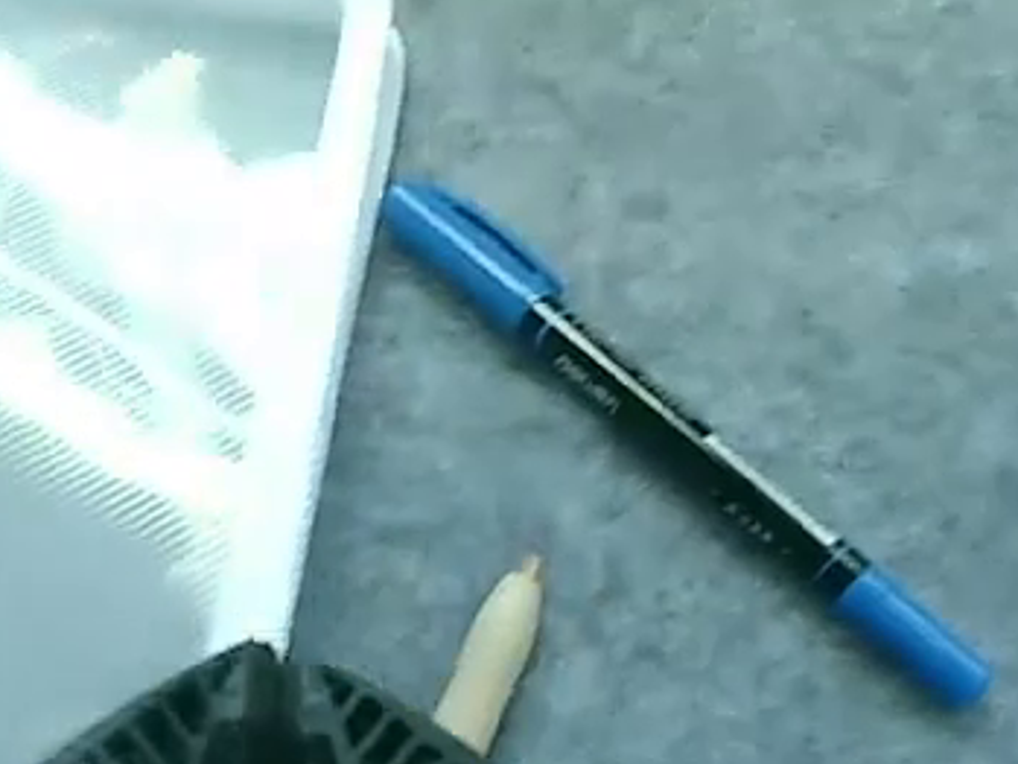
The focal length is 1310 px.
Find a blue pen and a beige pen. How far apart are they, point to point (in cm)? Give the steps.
Blue pen: pixel (686, 450), depth ≈ 23.3 cm
Beige pen: pixel (488, 642), depth ≈ 22.5 cm
Difference in the image plane ≈ 4.9 cm
Depth difference = 23.3 - 22.5 = 0.8 cm
Straight-line distance = √(difference in the image plane² + depth difference²) = √(4.9² + 0.8²) = 5.0 cm
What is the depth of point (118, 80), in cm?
28.7
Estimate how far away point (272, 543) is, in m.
0.231
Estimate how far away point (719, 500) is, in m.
0.231
